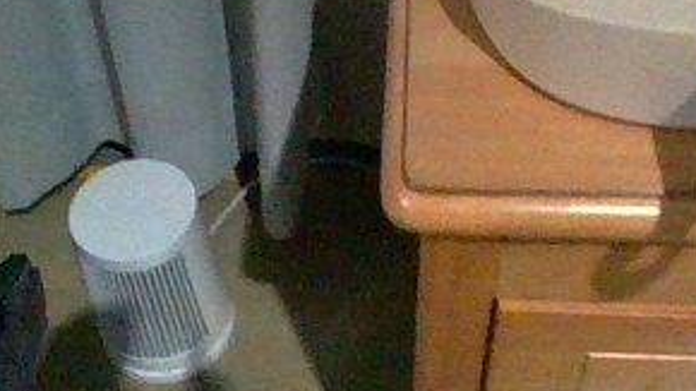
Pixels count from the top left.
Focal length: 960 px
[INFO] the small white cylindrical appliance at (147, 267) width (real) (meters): 0.11
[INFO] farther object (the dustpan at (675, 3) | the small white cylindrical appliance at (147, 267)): small white cylindrical appliance
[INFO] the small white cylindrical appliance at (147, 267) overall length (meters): 0.22
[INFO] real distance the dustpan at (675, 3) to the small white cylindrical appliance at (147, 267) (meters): 0.48
